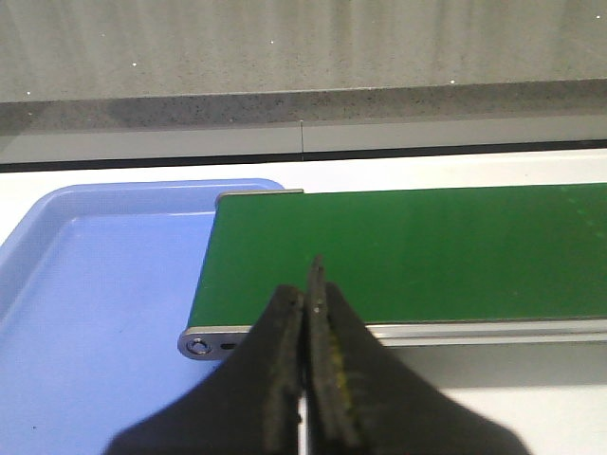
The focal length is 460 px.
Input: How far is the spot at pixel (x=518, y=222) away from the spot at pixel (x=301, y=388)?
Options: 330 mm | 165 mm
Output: 330 mm
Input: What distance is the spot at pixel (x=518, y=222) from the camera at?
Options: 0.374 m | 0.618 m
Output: 0.374 m
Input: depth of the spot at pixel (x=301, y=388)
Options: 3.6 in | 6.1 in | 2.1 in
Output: 3.6 in
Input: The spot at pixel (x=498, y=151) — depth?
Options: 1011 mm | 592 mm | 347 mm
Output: 592 mm
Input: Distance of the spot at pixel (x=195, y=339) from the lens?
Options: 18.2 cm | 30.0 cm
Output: 30.0 cm
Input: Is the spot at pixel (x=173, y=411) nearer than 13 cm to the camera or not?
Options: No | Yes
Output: Yes
